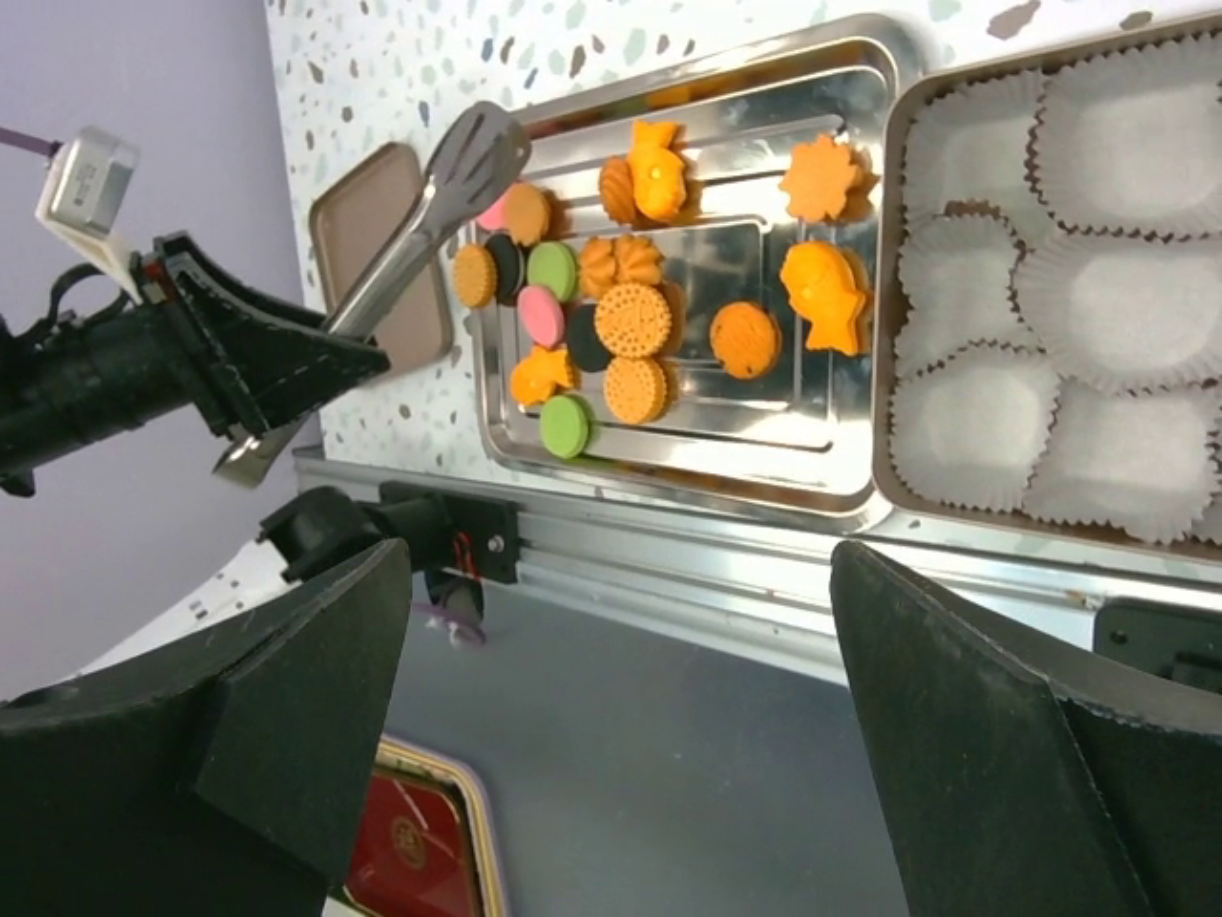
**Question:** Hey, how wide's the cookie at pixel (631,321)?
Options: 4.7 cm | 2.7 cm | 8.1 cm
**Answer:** 4.7 cm

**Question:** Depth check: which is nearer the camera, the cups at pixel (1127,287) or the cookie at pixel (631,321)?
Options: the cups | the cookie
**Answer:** the cups

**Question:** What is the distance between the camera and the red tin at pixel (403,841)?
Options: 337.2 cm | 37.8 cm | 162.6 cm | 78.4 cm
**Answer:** 78.4 cm

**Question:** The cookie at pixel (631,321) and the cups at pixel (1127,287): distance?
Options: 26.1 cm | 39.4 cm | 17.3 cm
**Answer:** 26.1 cm

